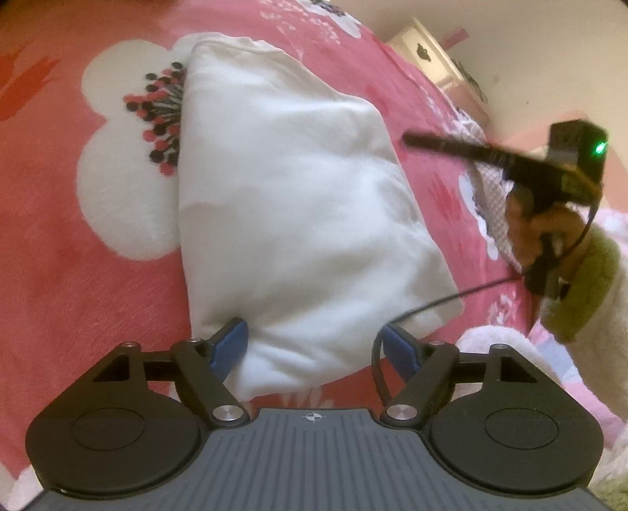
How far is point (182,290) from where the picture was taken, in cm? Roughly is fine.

15 centimetres

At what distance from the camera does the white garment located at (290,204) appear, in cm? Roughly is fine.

19 centimetres

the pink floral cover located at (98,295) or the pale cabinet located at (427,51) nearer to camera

the pink floral cover

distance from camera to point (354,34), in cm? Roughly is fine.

46 centimetres

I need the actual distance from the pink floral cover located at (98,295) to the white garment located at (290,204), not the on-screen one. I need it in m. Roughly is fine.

0.13 metres

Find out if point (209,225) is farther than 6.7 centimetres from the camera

yes

